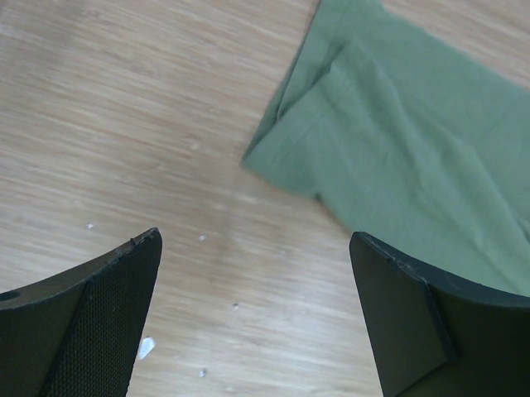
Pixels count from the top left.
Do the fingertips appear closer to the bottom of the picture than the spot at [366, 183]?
Yes.
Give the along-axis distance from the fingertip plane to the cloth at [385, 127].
152 mm.
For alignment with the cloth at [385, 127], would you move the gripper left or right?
Right.
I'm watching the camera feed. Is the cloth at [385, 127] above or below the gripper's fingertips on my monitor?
Above.
